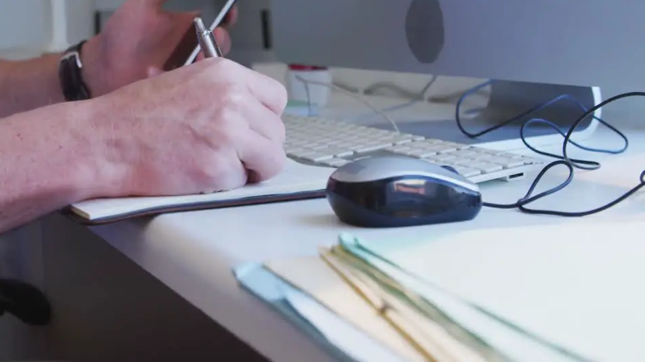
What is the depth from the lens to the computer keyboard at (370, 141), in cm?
63.8
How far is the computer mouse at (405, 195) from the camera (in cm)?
44.0
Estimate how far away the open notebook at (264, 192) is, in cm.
50.9
